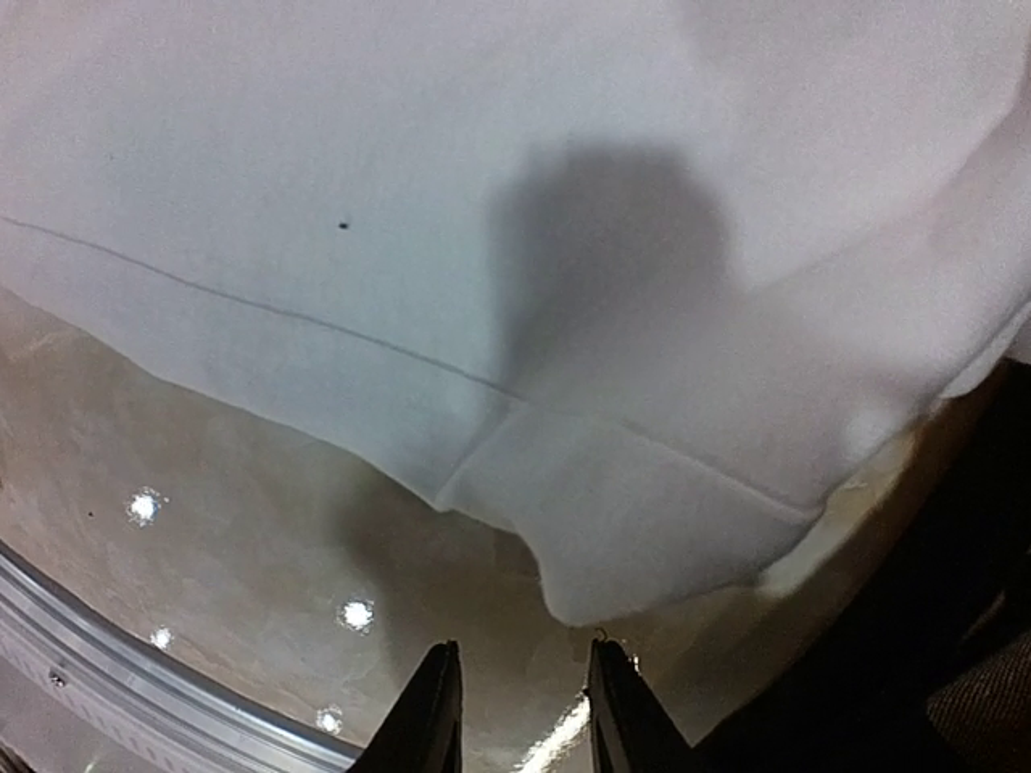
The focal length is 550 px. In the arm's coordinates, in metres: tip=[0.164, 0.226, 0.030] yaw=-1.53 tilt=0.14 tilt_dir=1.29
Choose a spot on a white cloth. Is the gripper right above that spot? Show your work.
White cloth: pixel (667, 253)
Where the gripper would land: (536, 595)
Gap right in the picture ≈ 0.021 m
Gap up in the picture ≈ 0.071 m
Picture right, in the arm's axes = (cos(yaw), sin(yaw)) = (cos(-1.53), sin(-1.53)) = (0.041, -0.999)
Picture up, in the arm's axes = (-sin(yaw), cos(yaw)) = (0.999, 0.041)
Move = gap right · picture right + gap up · picture up = 0.021 · (0.041, -0.999) + 0.071 · (0.999, 0.041) = (0.072, -0.018) m
New position = tip + move = (0.164, 0.226) + (0.072, -0.018) = (0.236, 0.208) m
Length of the move = √(0.072² + (-0.018)²) = 0.074 m
Lined up (within 0.02 m)? 0.074 ≥ 0.02, so no
